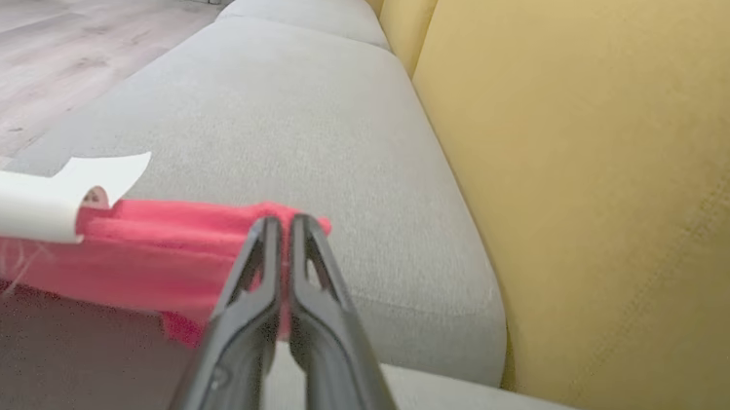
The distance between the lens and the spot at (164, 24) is 242.6 cm.
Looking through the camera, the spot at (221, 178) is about 48.8 cm away.
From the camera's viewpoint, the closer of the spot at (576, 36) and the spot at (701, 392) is the spot at (701, 392).
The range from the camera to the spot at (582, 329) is 45.4 cm.
